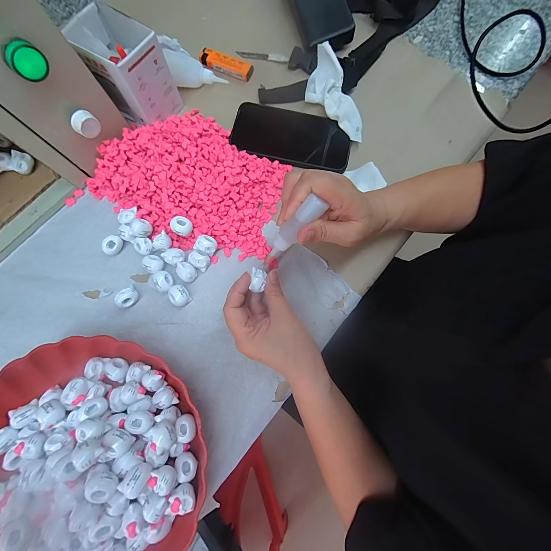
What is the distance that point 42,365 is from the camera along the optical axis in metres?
0.28

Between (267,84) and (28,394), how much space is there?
499 millimetres

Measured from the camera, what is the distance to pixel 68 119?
0.936ft

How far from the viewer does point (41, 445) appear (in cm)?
26.3

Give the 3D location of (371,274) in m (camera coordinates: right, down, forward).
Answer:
(0.122, -0.002, 0.334)

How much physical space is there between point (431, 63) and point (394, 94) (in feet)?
0.23

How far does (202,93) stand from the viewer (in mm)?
385

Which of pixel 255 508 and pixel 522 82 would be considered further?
pixel 255 508

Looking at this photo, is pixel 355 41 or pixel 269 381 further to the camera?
pixel 355 41

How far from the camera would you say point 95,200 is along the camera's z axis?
0.35 meters

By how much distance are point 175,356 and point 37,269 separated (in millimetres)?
212

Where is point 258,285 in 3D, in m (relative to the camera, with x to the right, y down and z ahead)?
(-0.018, 0.010, 0.278)

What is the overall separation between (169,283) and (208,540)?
41.4cm

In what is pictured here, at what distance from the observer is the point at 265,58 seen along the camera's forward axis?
1.306 feet

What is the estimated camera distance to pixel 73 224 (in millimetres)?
345

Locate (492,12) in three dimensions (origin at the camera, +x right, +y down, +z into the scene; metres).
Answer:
(0.351, -0.426, 0.419)

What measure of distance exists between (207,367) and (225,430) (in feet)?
0.23

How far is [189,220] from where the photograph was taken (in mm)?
322

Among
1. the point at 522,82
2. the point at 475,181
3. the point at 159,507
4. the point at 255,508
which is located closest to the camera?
the point at 159,507

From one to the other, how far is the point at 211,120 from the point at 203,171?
0.332 feet

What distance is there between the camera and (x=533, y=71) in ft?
1.31

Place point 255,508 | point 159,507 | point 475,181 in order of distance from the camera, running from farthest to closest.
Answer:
point 255,508 → point 475,181 → point 159,507

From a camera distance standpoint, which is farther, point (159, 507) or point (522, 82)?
point (522, 82)
